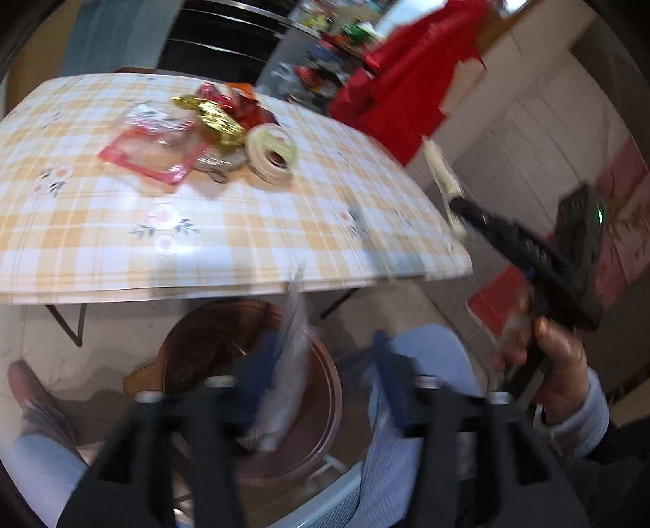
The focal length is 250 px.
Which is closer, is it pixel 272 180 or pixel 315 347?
pixel 272 180

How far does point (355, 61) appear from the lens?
3.825ft

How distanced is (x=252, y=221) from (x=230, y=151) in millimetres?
110

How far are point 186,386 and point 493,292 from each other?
137.8 cm

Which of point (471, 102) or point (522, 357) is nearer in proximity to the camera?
point (522, 357)

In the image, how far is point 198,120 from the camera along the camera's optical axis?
233mm

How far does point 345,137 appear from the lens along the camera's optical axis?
0.68 m

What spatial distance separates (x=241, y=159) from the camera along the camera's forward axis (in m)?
0.30

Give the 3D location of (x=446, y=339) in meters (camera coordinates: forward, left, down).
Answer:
(0.365, -0.202, 0.114)

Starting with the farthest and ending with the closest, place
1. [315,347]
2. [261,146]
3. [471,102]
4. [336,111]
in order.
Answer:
[336,111]
[471,102]
[315,347]
[261,146]

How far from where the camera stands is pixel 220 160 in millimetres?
283

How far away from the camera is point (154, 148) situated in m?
0.23

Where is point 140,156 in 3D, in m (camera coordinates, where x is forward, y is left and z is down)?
(0.224, 0.227, -0.140)

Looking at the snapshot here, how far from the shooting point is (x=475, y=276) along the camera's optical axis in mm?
1152

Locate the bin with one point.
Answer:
(210, 338)

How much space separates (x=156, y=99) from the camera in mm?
316

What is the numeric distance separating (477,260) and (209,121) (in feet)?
4.22

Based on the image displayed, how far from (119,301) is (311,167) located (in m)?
0.39

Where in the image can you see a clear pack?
(284, 366)
